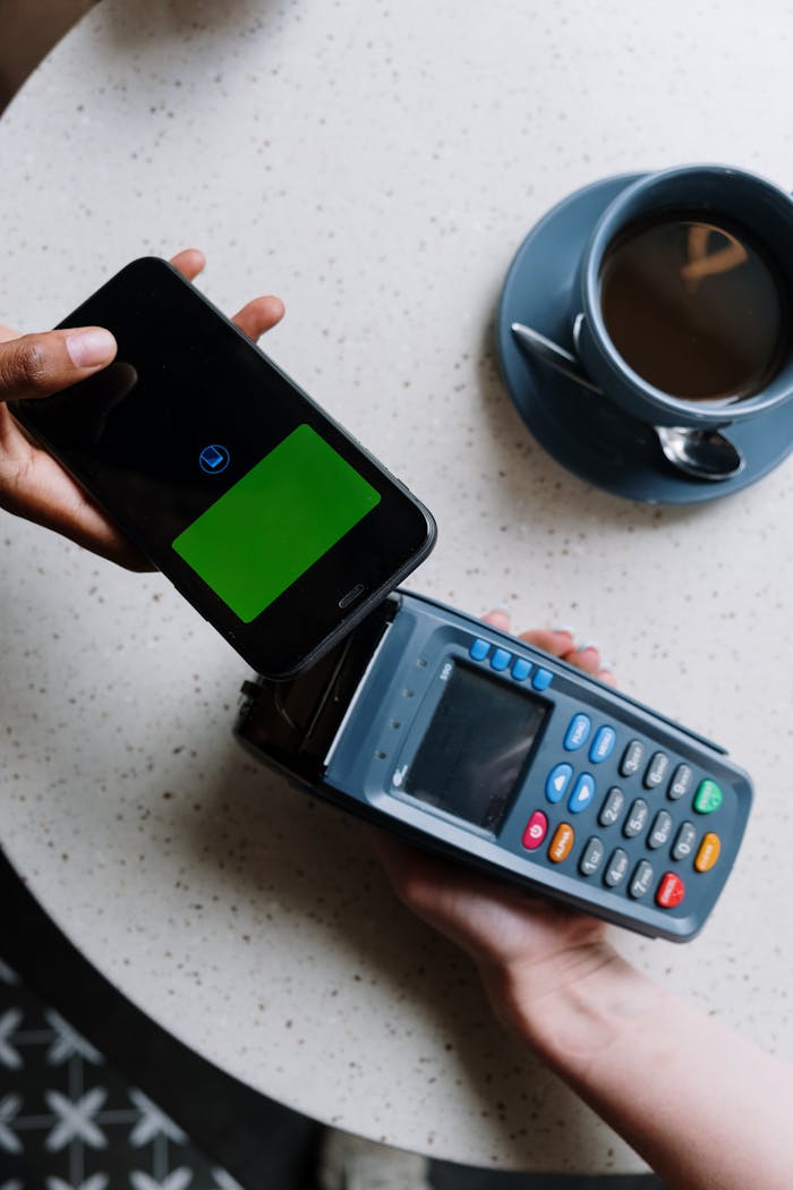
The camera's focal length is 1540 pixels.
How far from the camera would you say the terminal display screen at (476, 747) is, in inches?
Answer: It's 22.7 in away.
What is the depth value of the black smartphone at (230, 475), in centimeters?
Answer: It's about 55.4 cm away.
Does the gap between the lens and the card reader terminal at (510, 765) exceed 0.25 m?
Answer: Yes
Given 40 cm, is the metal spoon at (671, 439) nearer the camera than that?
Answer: No
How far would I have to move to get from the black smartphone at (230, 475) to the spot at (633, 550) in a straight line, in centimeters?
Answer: Just about 17.7 cm.
